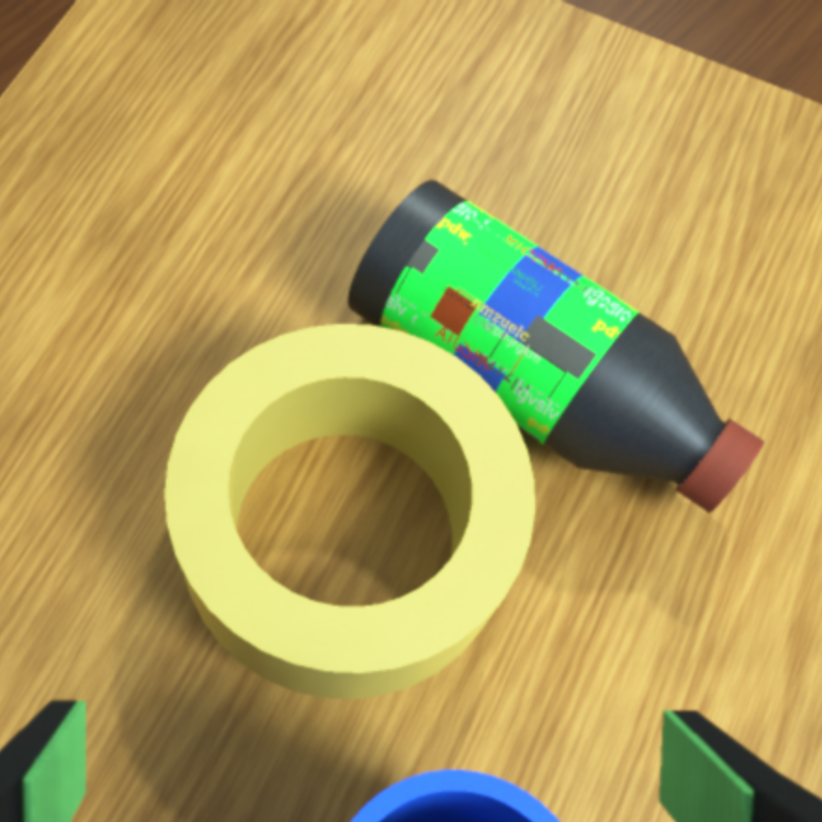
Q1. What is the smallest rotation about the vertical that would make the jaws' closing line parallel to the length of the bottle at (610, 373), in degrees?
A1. 37°

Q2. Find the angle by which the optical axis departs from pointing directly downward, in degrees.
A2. 25°

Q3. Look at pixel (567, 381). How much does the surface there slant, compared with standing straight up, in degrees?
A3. 51°

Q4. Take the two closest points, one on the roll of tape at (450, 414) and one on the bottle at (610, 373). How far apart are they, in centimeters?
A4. 0.5 cm

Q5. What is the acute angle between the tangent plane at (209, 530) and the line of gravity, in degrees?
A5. 90°

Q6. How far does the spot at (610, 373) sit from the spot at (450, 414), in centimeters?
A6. 5.3 cm

